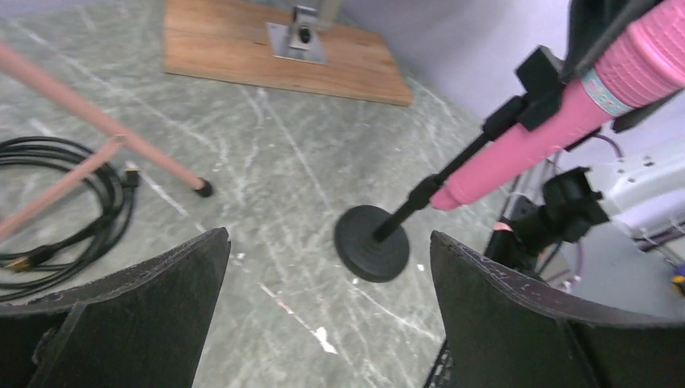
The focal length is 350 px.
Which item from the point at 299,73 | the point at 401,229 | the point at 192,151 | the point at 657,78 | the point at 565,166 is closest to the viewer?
the point at 657,78

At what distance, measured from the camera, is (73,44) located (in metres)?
0.470

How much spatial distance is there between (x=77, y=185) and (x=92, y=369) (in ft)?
1.263

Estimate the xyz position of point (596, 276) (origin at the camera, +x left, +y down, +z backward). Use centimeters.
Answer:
(-45.8, 14.5, -62.0)

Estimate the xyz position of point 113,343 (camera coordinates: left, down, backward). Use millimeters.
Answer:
(49, 32, -75)

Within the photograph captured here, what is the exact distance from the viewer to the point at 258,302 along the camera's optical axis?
1.237 feet

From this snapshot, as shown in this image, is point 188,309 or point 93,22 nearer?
point 188,309

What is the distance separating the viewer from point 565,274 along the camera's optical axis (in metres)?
0.589

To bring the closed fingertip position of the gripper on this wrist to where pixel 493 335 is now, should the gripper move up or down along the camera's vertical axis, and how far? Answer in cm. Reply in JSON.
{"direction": "down", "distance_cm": 1.7}

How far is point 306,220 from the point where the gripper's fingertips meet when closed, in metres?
0.311

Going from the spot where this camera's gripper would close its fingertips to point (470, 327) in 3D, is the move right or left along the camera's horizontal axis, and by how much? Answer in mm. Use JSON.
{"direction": "right", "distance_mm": 44}

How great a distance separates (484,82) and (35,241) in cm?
80.6

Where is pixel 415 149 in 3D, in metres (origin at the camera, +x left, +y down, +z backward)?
(-0.133, -0.083, -0.627)

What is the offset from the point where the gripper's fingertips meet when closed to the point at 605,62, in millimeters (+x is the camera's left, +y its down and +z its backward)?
(-135, -82, -19)

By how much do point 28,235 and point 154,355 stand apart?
0.345m

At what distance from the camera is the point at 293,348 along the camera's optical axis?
0.365m

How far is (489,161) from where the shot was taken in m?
0.242

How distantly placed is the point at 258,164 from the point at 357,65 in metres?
0.328

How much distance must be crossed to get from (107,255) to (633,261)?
2.929ft

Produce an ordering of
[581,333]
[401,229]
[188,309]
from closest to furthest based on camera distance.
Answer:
[581,333] → [188,309] → [401,229]

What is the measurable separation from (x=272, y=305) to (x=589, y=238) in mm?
633

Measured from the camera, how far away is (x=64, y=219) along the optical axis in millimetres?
349

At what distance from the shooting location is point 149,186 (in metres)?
0.402

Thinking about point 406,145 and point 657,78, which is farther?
point 406,145

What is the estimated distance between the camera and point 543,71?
203 mm

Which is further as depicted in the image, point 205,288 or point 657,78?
point 657,78

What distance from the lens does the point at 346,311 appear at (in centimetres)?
40.9
